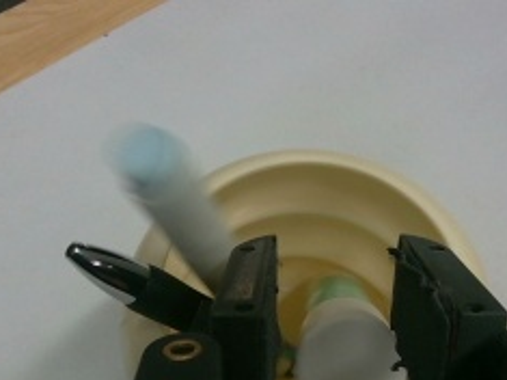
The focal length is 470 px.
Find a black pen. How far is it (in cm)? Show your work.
Position in the image: (139, 286)
Endpoints: (68, 250), (197, 315)
Size in the image = sqrt((197 - 68)^2 + (315 - 250)^2) = 144 px
Real size: about 2.9 cm
Depth = focal length * real size / size in the image = 470 * 2.9 / 144 = 9.5 cm
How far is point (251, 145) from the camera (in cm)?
26.7
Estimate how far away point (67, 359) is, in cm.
20.7
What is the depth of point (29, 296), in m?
0.219
